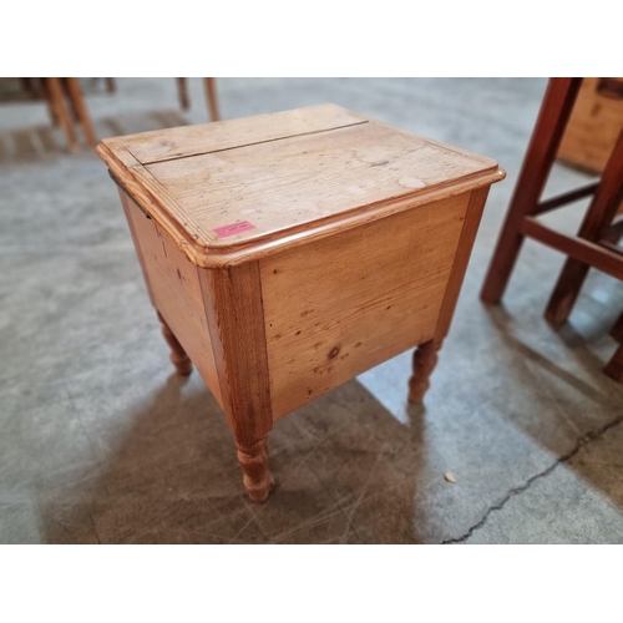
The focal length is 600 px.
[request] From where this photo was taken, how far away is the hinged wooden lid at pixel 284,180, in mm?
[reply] 830 millimetres
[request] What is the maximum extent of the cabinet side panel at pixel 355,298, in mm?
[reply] 370 millimetres
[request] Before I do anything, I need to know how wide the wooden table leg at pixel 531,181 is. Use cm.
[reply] 5.2 centimetres
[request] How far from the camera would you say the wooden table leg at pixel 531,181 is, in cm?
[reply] 128.4 centimetres
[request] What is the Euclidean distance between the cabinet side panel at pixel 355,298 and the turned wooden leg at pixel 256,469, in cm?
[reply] 31.4 centimetres
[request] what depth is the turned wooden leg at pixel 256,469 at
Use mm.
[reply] 936 millimetres
